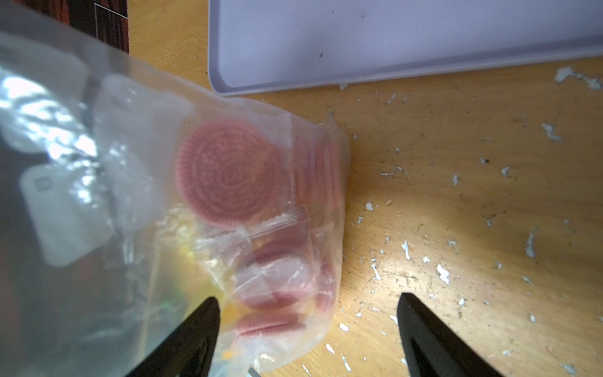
Please report the distance between the fingertips and the lilac tray at 281,45. A rough figure will do. Answer in a sentence.
Answer:
The straight-line distance between the gripper tips and the lilac tray at 281,45 is 21cm.
